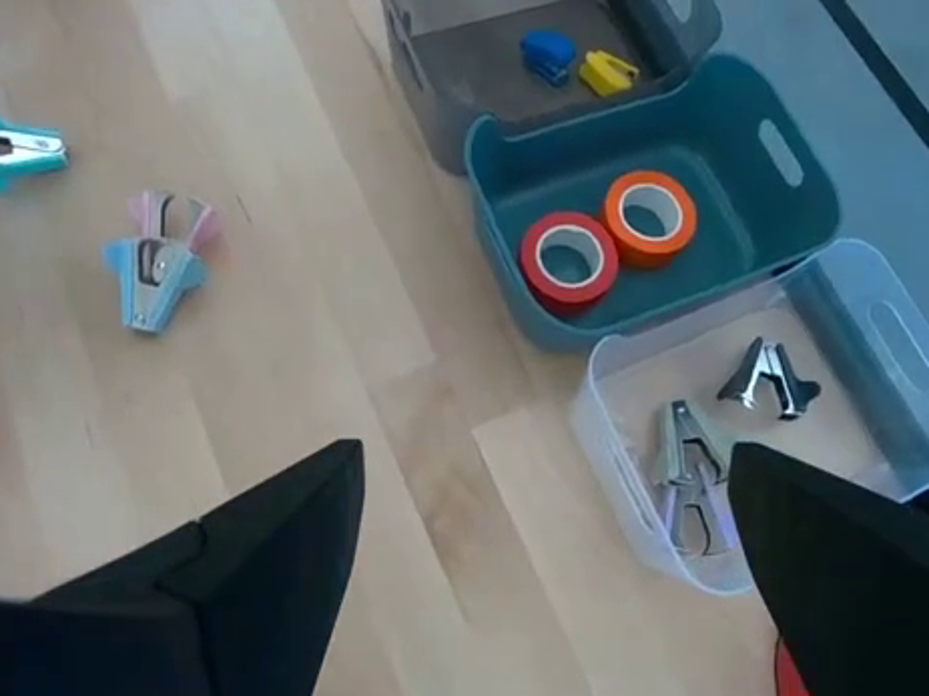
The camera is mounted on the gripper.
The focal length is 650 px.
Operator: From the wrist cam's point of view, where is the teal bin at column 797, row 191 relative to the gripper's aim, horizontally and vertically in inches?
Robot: right by 7.1; up by 0.4
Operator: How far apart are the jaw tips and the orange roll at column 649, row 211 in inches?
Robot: 14.3
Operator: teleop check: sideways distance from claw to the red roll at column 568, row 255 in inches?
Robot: right by 1.5
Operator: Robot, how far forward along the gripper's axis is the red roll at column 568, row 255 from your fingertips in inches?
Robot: 13.0
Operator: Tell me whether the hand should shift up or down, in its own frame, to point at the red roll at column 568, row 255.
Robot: down
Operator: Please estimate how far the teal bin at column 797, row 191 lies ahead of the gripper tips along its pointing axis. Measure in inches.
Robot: 12.6
